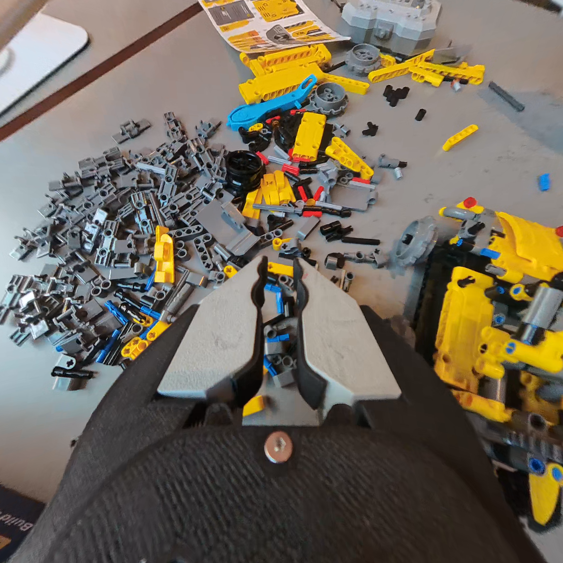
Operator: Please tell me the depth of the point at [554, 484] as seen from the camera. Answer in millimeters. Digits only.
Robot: 93
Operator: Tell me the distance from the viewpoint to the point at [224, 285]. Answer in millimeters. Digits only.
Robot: 106
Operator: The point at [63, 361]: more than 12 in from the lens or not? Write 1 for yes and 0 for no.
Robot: 0
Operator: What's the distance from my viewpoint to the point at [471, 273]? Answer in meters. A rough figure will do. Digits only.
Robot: 0.15
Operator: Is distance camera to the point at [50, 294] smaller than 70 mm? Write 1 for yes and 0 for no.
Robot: 0
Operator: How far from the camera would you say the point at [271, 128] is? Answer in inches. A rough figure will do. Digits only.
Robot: 9
